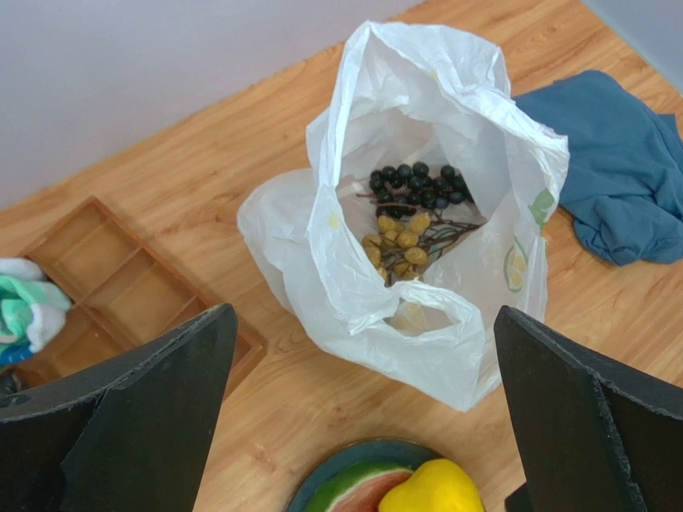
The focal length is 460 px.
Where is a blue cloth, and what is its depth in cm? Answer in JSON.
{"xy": [641, 193], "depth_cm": 58.5}
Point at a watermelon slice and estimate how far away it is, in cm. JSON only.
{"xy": [353, 491], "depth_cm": 42.5}
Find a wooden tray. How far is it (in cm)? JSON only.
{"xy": [135, 297], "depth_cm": 52.1}
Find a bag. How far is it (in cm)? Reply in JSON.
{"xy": [422, 107], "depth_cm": 46.1}
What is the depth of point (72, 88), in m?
0.48
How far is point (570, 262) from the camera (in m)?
0.58
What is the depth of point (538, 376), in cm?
11.2
